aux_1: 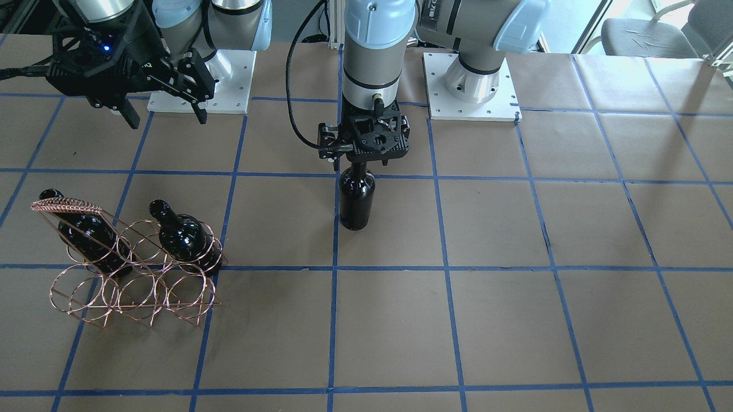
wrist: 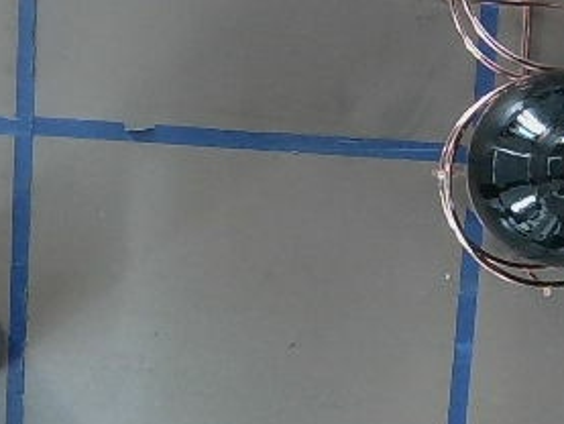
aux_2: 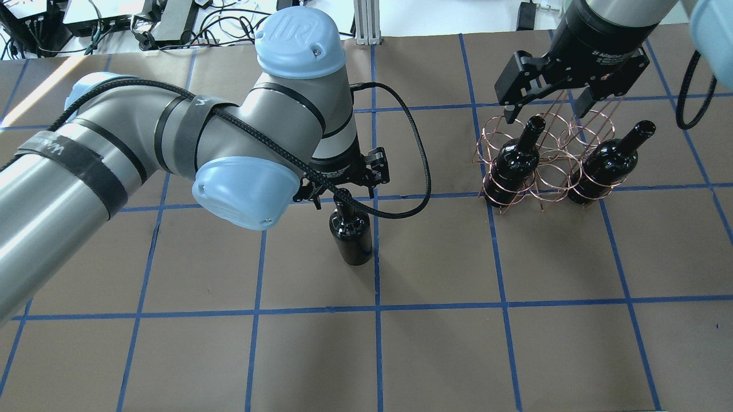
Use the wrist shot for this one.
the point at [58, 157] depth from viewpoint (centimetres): 52.1
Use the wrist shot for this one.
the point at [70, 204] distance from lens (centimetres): 52.2
